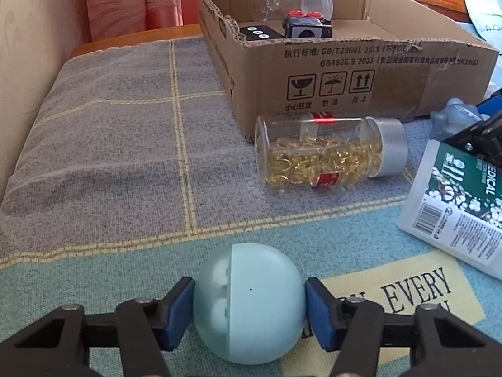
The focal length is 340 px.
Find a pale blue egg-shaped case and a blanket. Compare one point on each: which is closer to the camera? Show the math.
Pale blue egg-shaped case: at (250, 304), depth ≈ 12.8 cm
Blanket: at (119, 127), depth ≈ 24.3 cm
Comparison: 12.8 < 24.3
Closer to the camera: pale blue egg-shaped case
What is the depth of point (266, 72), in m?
0.196
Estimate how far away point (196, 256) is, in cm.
17.9
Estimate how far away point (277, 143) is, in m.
0.182
